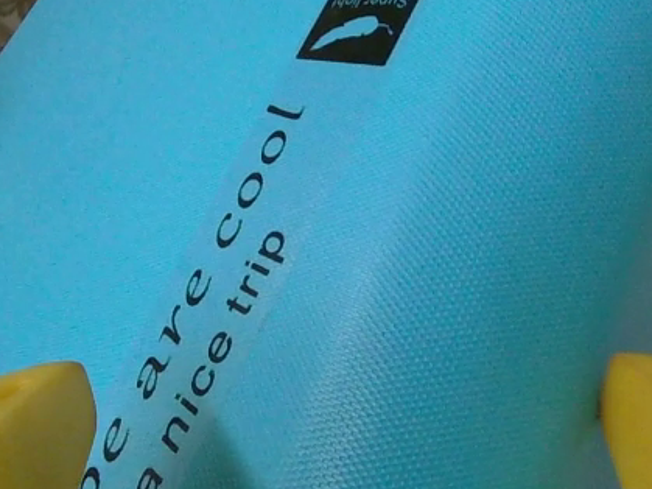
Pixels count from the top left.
1. Tell me how much farther the gripper must advance to line up with the blue suitcase at (461, 172).
~0.6 in.
2. Up-down offset from the TCP line to the blue suitcase at (461, 172), per the wrist camera?
Up 1.2 in.
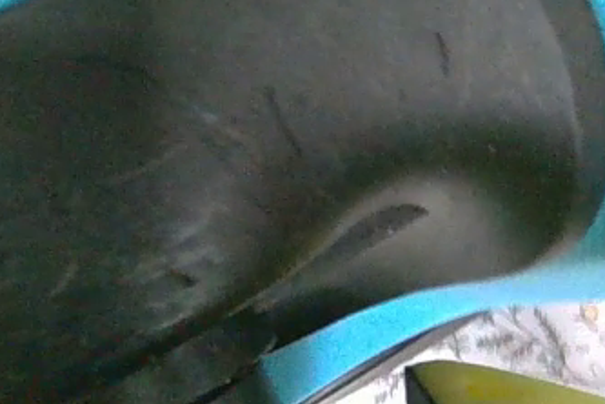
3. Up-down offset from the TCP line to the wheel housing at (178, 179), per the wrist camera?
Up 1.8 in.
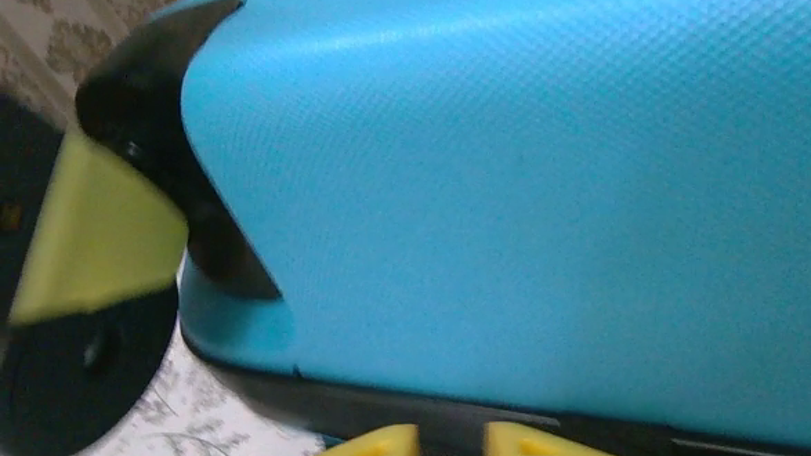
4. Up-down offset from the TCP line to the shell at (553, 162), per the wrist camera?
Up 2.0 in.
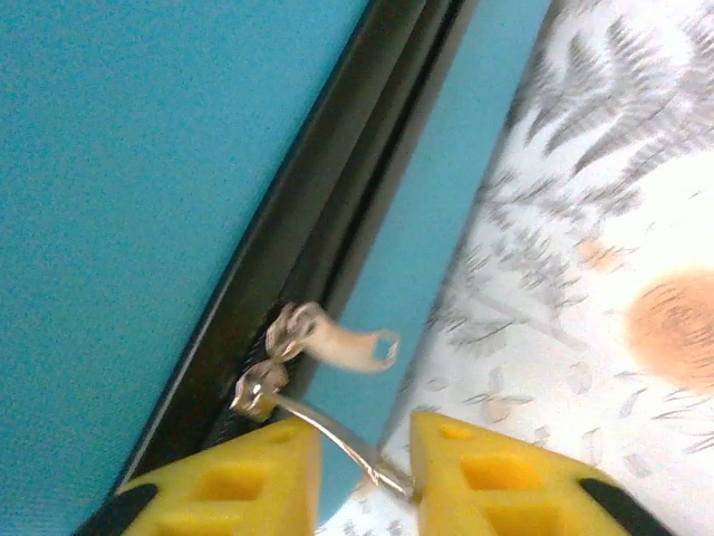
5. Up-down offset from the TCP line to the black zipper track at (280, 257), per the wrist camera?
Up 1.4 in.
